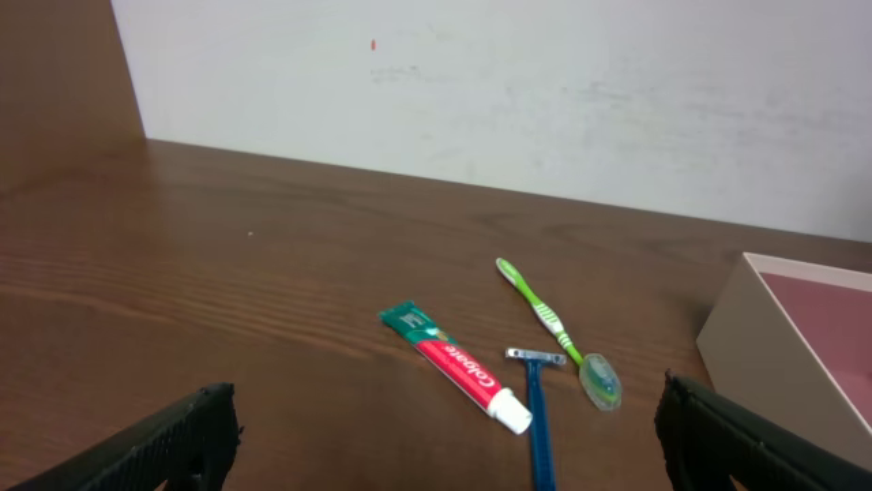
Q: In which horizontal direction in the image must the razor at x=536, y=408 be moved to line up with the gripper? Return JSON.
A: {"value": "left"}
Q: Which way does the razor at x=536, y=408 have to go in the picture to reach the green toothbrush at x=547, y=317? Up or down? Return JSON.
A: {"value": "up"}
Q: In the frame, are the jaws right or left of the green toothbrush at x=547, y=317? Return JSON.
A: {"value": "left"}
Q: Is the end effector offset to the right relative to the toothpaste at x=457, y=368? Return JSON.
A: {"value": false}
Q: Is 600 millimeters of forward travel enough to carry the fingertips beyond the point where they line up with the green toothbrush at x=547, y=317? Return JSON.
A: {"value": true}
